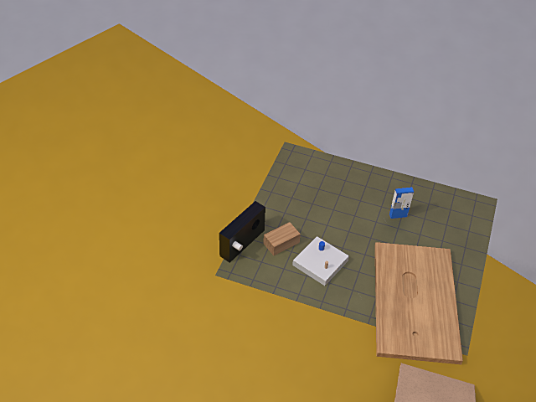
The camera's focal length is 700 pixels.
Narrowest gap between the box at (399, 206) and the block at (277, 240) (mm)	158
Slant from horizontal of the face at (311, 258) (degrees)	0
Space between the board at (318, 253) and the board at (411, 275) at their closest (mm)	41
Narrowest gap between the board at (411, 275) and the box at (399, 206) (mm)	59
